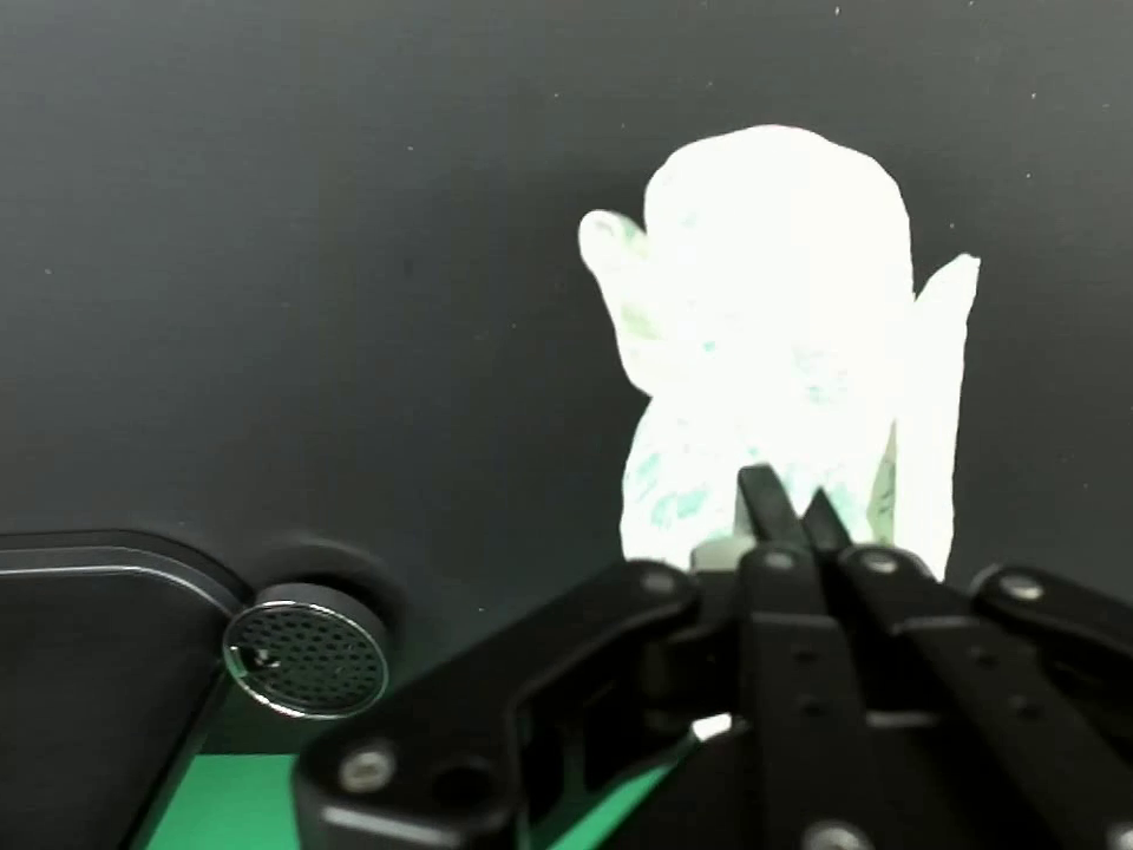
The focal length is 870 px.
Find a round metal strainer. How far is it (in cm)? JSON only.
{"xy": [306, 651], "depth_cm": 48.4}
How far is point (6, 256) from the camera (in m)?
0.388
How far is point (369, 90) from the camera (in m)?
0.348
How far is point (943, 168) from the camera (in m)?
0.359
